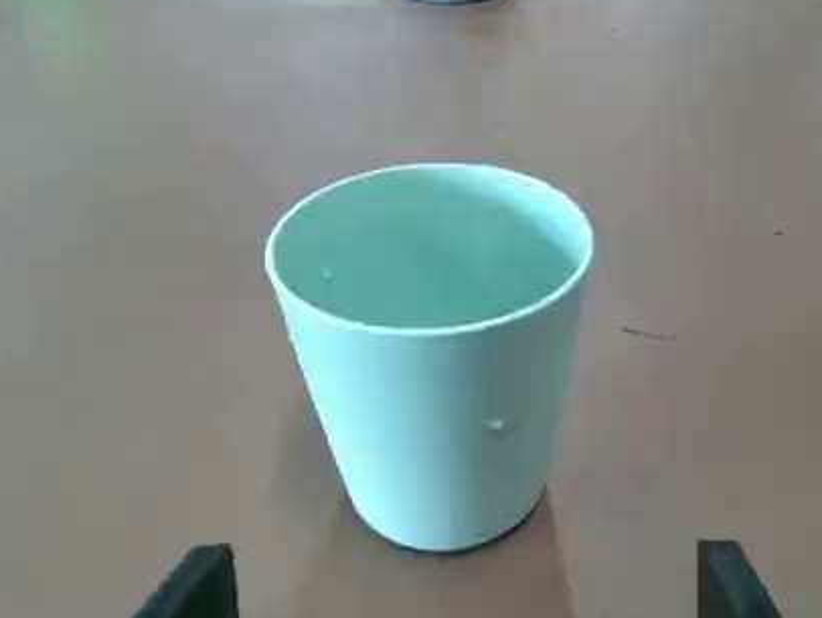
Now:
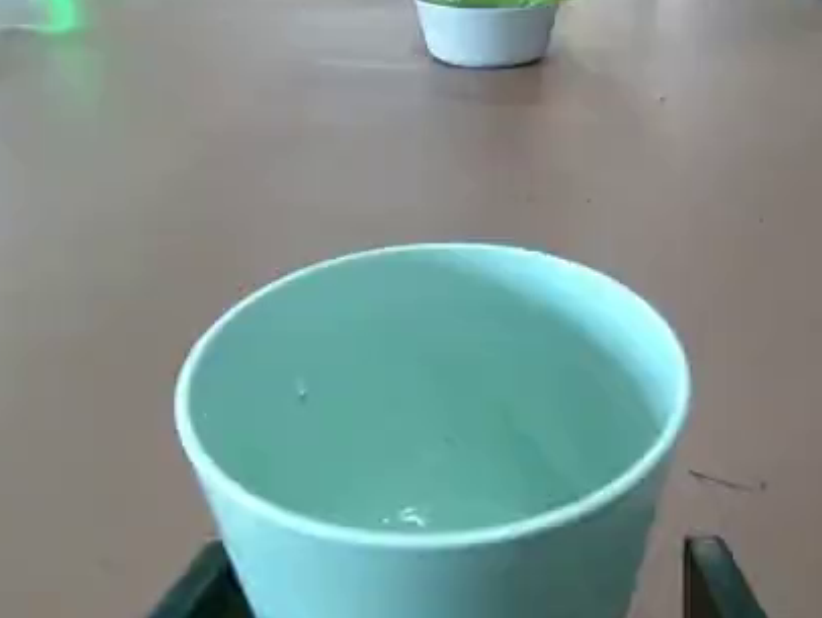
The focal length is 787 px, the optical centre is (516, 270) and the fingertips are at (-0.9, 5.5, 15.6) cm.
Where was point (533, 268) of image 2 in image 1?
[488, 179]
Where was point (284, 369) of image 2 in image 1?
[318, 261]
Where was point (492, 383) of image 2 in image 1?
[467, 259]
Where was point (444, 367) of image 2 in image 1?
[433, 249]
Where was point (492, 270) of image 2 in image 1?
[462, 182]
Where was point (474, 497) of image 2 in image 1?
[454, 317]
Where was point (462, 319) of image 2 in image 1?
[445, 214]
